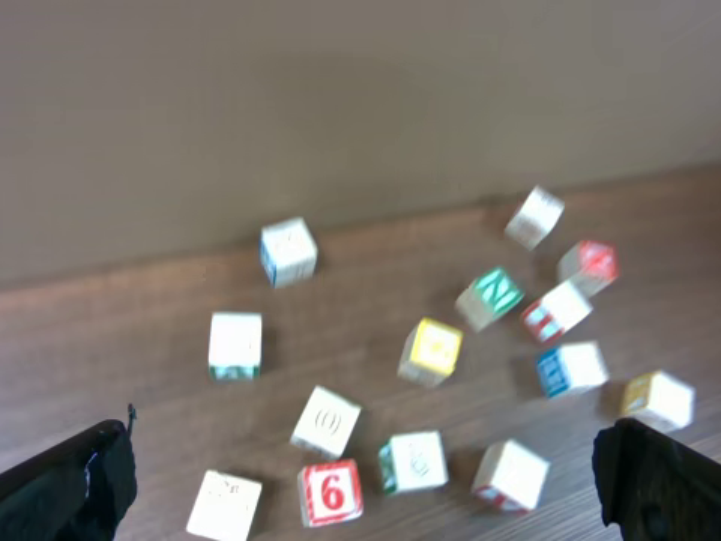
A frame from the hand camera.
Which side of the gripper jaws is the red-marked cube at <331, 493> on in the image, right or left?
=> left
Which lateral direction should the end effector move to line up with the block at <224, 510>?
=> left
